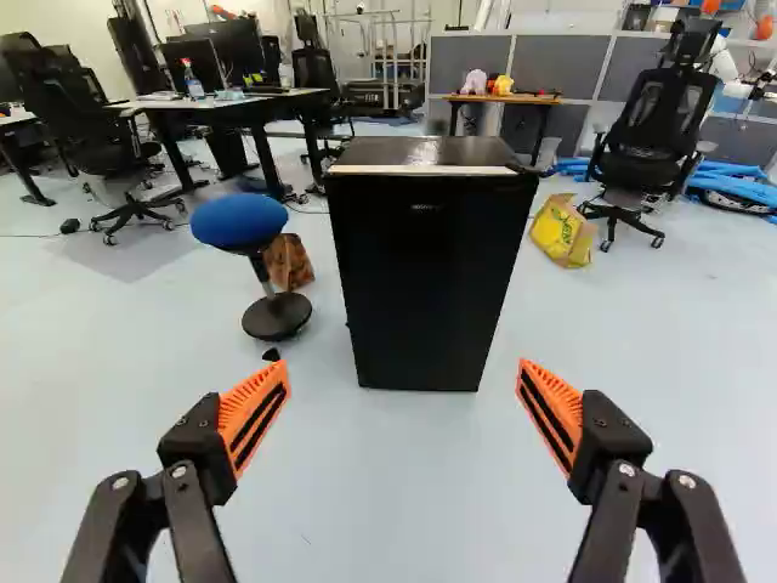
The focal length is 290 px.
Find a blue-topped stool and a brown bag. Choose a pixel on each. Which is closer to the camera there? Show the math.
Blue-topped stool: at (238, 224), depth ~ 92.1 cm
Brown bag: at (289, 267), depth ~ 148.0 cm
Comparison: 92.1 < 148.0
Closer to the camera: blue-topped stool
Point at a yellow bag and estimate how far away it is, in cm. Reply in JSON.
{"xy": [562, 231], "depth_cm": 171.2}
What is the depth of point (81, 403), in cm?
105.0
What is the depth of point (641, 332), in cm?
130.6
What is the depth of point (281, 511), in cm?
79.8
